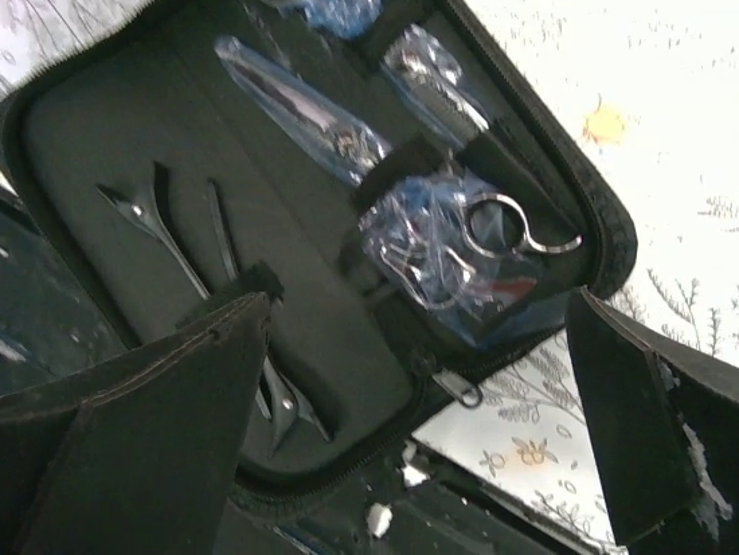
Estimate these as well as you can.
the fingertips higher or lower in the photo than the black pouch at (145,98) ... Lower.
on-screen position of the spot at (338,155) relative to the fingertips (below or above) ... Above.
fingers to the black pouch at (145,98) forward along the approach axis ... 116 millimetres.
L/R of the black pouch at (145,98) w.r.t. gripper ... Left.
